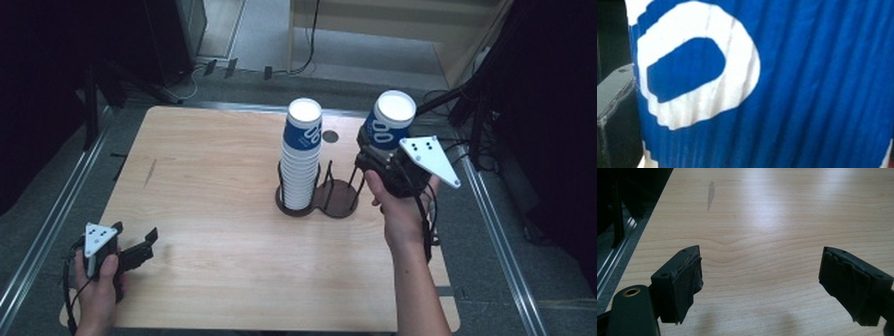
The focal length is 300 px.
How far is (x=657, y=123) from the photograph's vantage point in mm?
63

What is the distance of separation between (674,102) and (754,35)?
2.1cm

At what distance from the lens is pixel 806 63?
1.97 inches

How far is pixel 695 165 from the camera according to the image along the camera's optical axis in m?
0.062

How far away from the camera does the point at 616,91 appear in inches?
3.08

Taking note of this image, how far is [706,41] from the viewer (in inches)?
1.96

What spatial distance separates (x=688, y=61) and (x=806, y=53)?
0.021 metres

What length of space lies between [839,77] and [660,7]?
0.111ft

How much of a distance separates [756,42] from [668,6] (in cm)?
1.6

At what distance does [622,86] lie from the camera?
0.081 meters

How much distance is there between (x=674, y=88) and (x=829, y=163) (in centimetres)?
3.4

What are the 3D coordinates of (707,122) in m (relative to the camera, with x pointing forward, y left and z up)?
(0.056, 0.007, -0.007)

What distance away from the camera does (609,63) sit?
1.301m

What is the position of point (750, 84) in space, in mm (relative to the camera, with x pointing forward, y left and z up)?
(52, -1, 0)

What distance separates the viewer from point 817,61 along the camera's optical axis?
0.165ft

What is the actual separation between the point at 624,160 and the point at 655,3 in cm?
4.5

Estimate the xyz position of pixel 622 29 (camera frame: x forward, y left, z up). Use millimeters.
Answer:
(1210, 519, 231)

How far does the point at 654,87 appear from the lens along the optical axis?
0.059 m
